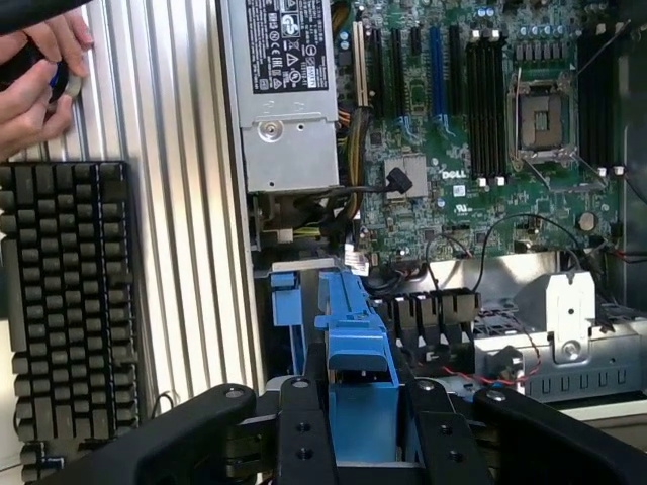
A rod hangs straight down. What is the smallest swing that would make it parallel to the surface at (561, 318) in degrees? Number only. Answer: 87
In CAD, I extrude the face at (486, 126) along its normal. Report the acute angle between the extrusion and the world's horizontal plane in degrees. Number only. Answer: 89
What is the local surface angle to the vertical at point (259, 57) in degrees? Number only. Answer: 87
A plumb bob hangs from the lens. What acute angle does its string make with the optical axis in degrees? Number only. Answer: 6
